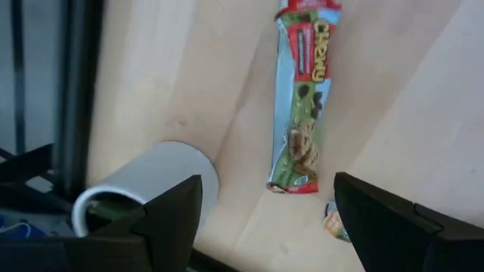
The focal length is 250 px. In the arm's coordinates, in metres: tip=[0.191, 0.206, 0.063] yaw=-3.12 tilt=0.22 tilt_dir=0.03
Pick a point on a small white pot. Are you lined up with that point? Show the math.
Small white pot: at (151, 185)
Going straight down, the gripper lands at: (277, 141)
Error right in the image: about -0.069 m
Error up in the image: about -0.020 m
Image right, in the arm's axes = (cos(yaw), sin(yaw)) = (cos(-3.12), sin(-3.12)) = (-1.000, -0.022)
Image up, in the arm's axes = (-sin(yaw), cos(yaw)) = (0.022, -1.000)
Move = error right * image right + error up * image up = -0.069 * (-1.000, -0.022) + (-0.020) * (0.022, -1.000) = (0.069, 0.022) m
Target = tip + move = (0.191, 0.206) + (0.069, 0.022) = (0.260, 0.228) m
Distance to move = sqrt(0.069^2 + 0.022^2) = 0.072 m
Lined up (within 0.02 m)? 0.072 >= 0.02, so no
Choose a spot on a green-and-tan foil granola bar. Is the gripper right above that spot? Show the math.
Green-and-tan foil granola bar: at (300, 98)
Going straight down, the gripper lands at: (277, 141)
Error right in the image: about 0.013 m
Error up in the image: about 0.029 m
Image right, in the arm's axes = (cos(yaw), sin(yaw)) = (cos(-3.12), sin(-3.12)) = (-1.000, -0.022)
Image up, in the arm's axes = (-sin(yaw), cos(yaw)) = (0.022, -1.000)
Move = error right * image right + error up * image up = 0.013 * (-1.000, -0.022) + 0.029 * (0.022, -1.000) = (-0.012, -0.029) m
Target = tip + move = (0.191, 0.206) + (-0.012, -0.029) = (0.179, 0.177) m
Distance to move = sqrt((-0.012)^2 + (-0.029)^2) = 0.031 m
Lined up (within 0.02 m)? 0.031 >= 0.02, so no
